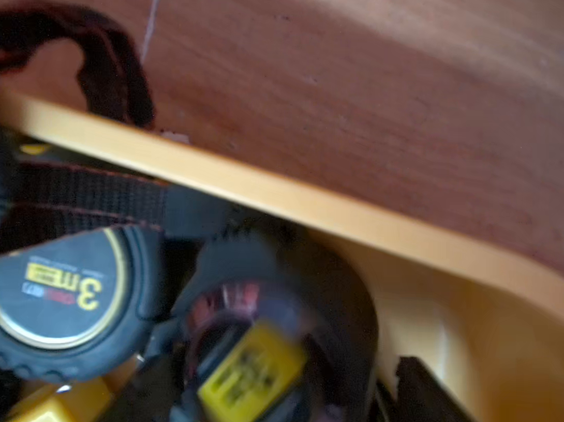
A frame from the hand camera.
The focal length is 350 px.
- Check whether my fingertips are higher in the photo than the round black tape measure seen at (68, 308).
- No.
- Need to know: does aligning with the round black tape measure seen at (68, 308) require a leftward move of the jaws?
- Yes
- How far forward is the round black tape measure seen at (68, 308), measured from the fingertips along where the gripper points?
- Around 13 mm forward.
